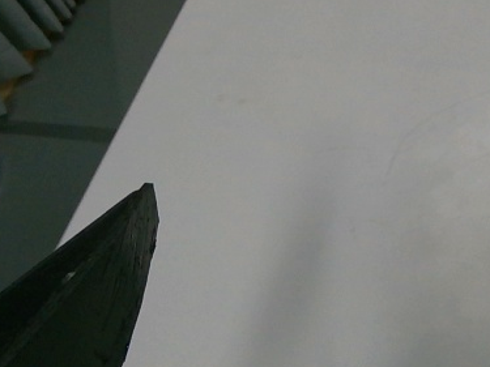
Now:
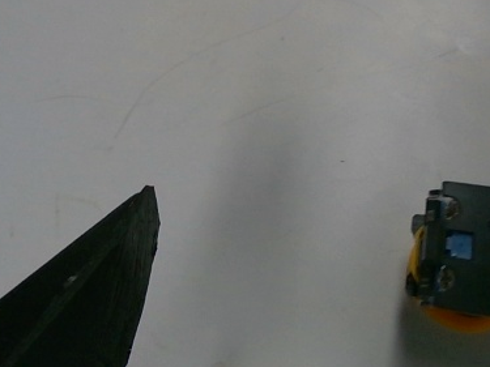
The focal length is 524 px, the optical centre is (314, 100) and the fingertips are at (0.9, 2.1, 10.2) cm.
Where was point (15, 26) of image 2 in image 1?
[283, 100]
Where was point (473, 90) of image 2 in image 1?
out of view
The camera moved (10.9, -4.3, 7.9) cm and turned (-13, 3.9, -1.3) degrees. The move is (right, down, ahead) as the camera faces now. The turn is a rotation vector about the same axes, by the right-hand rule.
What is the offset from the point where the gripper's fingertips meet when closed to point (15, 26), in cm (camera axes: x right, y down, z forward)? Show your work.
Match in image 1: (283, 100)
Lens distortion: small
With the camera's turn undone = (283, 100) rotated by (13, -3.9, 1.3) degrees = (247, -23)
Shift in x = 247 - 15 = 232 px
Pixels from centre = 247 - 314 = -67 px
Depth = (focal length * move right - pixels from centre * move ahead) / shift = (524 * 10.9 - (-67) * 7.9) / 232 = (5711.6 - (-529.3)) / 232 = 6240.9 / 232 = 26.9 cm
Right of the camera: about -15.6 cm
Down from the camera: about -3.8 cm
From the fingertips = (right, down, depth) - fingertips = (-15.6, -3.8, 26.9) - (0.9, 2.1, 10.2) = (-16.5, -5.9, 16.7) cm
If I closed now, would that point be between the fingertips? no
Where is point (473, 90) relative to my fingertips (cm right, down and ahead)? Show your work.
Match in image 1: out of view, so can't triangulate
Estimated depth: about 22.3 cm
Right of the camera = (x - centre x) * depth / focal length = (473 - 314) * 22.3 / 524 = 6.8 cm
Down from the camera = (y - centre y) * depth / focal length = (90 - 100) * 22.3 / 524 = -0.4 cm
From the fingertips = (right, down, depth) - fingertips = (6.8, -0.4, 22.3) - (0.9, 2.1, 10.2) = (5.9, -2.5, 12.1) cm
If I closed now, would that point be between the fingertips? no
